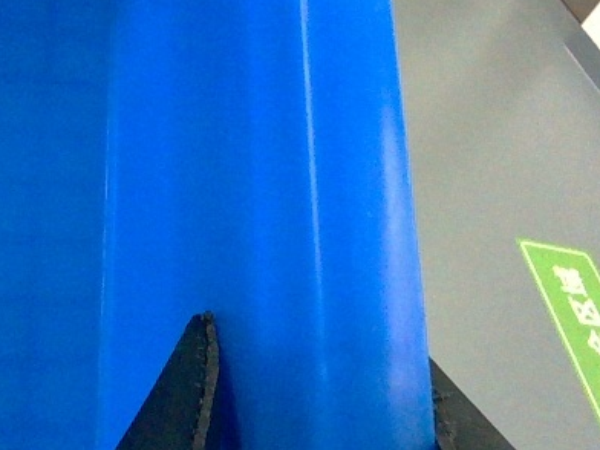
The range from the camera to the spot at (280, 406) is 7.6 cm.
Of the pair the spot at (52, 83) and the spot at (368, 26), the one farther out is the spot at (52, 83).
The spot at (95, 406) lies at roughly 20.1 cm from the camera.
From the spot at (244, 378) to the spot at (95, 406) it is 13.9 cm.
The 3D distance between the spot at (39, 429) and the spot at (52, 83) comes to 12.1 cm.
